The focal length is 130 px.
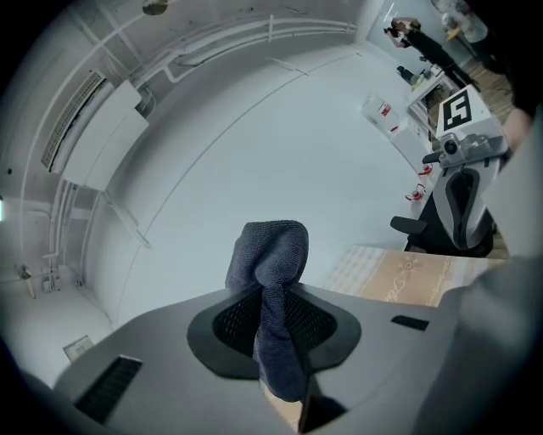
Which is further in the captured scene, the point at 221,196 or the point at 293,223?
the point at 221,196

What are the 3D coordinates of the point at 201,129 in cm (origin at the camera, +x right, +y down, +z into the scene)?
(-66.6, -86.0, 100.7)

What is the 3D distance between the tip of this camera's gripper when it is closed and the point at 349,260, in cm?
85.1

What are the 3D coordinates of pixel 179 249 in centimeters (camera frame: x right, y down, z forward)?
(-74.6, 25.5, 90.9)

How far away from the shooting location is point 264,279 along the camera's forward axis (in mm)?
99

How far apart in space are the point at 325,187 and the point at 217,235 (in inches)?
35.76

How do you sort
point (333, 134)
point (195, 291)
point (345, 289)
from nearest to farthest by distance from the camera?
1. point (345, 289)
2. point (195, 291)
3. point (333, 134)

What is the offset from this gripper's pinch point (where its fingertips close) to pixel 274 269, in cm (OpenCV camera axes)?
(-0.5, -1.1, -1.0)

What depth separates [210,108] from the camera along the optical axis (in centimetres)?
103.2

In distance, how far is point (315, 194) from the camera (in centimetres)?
93.8

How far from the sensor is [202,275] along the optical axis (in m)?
0.89

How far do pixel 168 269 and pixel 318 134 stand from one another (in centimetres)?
178.7

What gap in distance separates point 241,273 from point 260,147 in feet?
3.56

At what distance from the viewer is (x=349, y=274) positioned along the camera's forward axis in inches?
25.99

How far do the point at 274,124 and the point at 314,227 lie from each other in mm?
965

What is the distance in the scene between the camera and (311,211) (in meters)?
0.92

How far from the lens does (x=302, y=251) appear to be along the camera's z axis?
10.9 cm

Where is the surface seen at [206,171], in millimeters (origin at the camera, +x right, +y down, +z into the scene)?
(-530, -392, 966)

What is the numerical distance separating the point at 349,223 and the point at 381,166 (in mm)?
729

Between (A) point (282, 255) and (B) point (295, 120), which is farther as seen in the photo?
(B) point (295, 120)

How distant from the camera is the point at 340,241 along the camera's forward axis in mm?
891

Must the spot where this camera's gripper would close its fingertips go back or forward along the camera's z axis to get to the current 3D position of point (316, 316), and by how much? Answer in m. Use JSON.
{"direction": "back", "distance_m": 0.048}

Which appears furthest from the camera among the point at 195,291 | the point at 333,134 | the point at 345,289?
the point at 333,134

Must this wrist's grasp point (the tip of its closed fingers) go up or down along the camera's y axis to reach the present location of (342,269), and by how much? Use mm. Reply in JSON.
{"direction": "down", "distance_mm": 285}

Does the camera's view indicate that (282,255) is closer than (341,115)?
Yes

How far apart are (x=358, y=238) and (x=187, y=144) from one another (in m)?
1.72

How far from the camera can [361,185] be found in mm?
946
